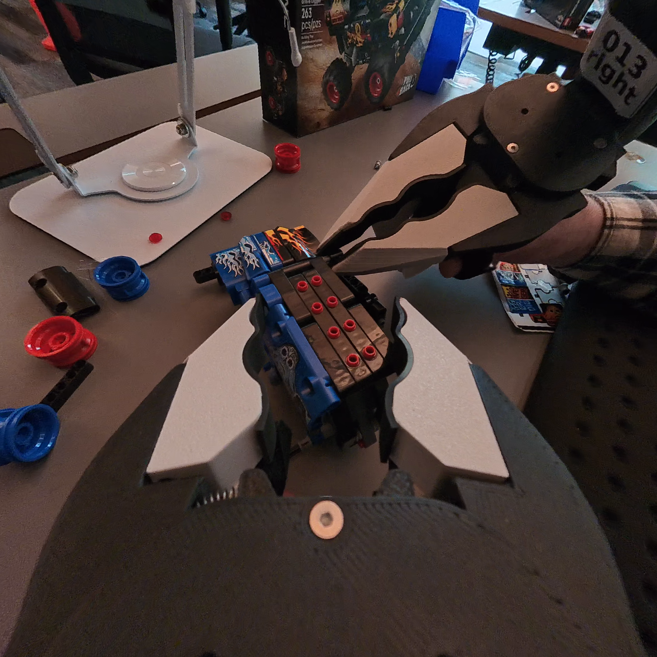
Where along the depth axis is the spot at pixel (79, 90), counting from the camera?
38.7 cm
Tell me the depth offset from the spot at pixel (473, 451) to the spot at pixel (15, 237).
18.0 cm
Let me know the depth of the spot at pixel (413, 383).
8.2 cm
How far is the spot at pixel (623, 360) from where the picture was taken?
21.3 cm
